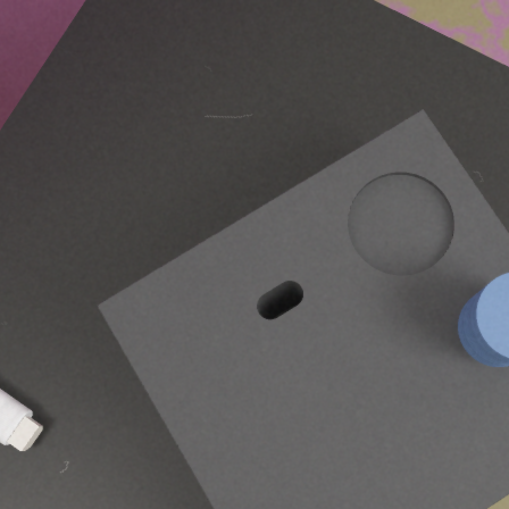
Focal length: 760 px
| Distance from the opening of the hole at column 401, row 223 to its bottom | 4 millimeters |
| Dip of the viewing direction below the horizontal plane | 77° |
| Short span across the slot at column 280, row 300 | 11 millimeters |
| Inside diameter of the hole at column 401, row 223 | 44 millimeters |
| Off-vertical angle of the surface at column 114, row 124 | 90° |
